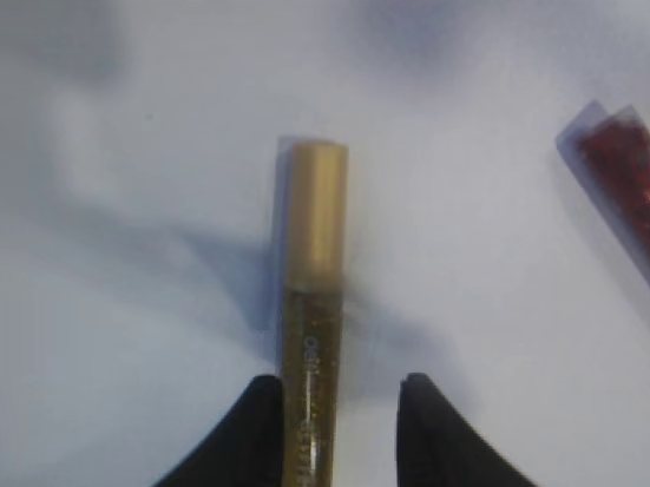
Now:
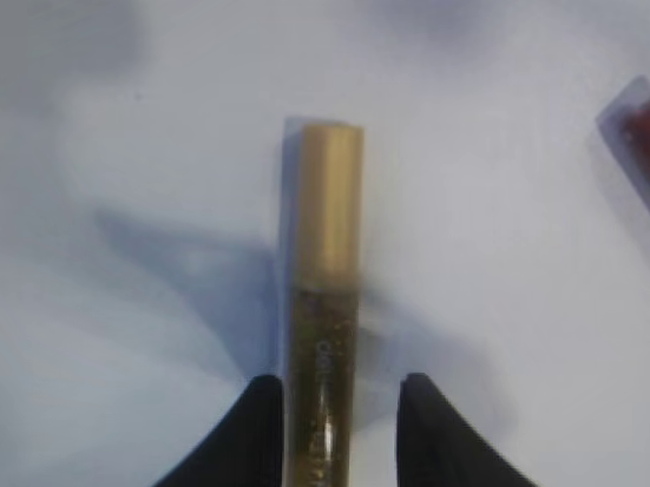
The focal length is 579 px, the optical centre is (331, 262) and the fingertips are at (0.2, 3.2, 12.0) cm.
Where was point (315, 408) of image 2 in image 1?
[302, 398]
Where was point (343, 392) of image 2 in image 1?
[330, 385]
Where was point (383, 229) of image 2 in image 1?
[366, 236]
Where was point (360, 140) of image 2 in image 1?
[345, 158]
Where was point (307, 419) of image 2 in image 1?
[295, 408]
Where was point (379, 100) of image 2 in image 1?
[362, 122]
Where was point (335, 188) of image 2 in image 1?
[322, 198]
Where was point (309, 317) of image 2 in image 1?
[299, 315]
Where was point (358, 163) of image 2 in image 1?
[342, 177]
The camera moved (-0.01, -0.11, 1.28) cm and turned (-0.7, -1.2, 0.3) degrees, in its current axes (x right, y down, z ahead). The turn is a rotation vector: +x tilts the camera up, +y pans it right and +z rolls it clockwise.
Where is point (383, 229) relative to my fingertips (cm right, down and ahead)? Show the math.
Same point in image 1: (366, 236)
Lens distortion: small
Corrected for the turn = (366, 236) rotated by (0.7, 1.2, -0.3) degrees = (378, 229)
Disparity in x = 378 - 383 = -5 px, too small to triangulate
Estimated depth ≈ 12.2 cm
Right of the camera = (x - centre x) · depth / focal length = (383 - 331) · 12.2 / 579 = 1.1 cm
Down from the camera = (y - centre y) · depth / focal length = (229 - 262) · 12.2 / 579 = -0.7 cm
Offset = (right, down, depth) - fingertips = (1.1, -0.7, 12.2) - (0.2, 3.2, 12.0) = (0.9, -3.9, 0.2) cm
Between the fingers? no
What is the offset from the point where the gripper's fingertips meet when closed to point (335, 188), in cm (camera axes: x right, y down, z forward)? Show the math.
Same point in image 1: (322, 198)
Lens distortion: small
Corrected for the turn = (322, 198) rotated by (0.7, 1.2, -0.3) degrees = (334, 191)
Disparity in y = 191 - 188 = 3 px, too small to triangulate
Estimated depth ≈ 10.8 cm
Right of the camera = (x - centre x) · depth / focal length = (335 - 331) · 10.8 / 579 = 0.1 cm
Down from the camera = (y - centre y) · depth / focal length = (188 - 262) · 10.8 / 579 = -1.4 cm
Offset = (right, down, depth) - fingertips = (0.1, -1.4, 10.8) - (0.2, 3.2, 12.0) = (-0.1, -4.6, -1.2) cm
Between the fingers? no
